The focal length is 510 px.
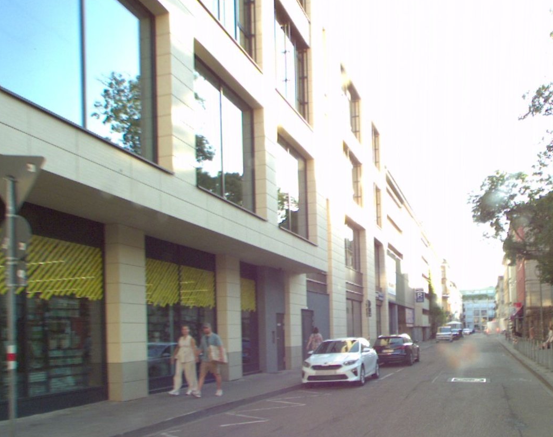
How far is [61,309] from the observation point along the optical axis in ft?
179

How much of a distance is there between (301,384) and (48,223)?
26.5 ft

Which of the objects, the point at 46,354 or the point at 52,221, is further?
the point at 46,354

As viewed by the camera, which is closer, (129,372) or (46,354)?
(129,372)

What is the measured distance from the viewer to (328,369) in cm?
1387

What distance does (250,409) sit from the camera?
10308 millimetres

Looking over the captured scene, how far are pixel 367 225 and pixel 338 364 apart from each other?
2146cm

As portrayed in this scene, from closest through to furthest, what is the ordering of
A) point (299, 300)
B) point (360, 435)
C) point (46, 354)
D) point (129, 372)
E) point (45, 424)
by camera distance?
1. point (360, 435)
2. point (45, 424)
3. point (129, 372)
4. point (299, 300)
5. point (46, 354)

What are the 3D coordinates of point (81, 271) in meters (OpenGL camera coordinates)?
(-3.91, -1.14, -10.99)

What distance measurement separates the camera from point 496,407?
9.13 metres

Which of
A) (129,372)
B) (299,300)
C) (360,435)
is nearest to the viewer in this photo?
(360,435)

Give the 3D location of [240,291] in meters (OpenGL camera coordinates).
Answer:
(-1.11, -2.36, -16.67)

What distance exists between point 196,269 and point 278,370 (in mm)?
6001

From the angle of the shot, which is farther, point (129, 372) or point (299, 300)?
point (299, 300)

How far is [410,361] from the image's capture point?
72.7 ft

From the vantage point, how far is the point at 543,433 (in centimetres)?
654

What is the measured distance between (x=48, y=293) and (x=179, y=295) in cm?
428

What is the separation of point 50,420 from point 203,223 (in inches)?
209

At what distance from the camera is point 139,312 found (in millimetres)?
11931

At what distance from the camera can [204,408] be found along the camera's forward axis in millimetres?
9866

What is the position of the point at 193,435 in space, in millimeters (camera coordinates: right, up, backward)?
(-1302, -3331, -7752)

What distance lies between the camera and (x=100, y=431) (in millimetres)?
7645

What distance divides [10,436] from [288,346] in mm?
13348
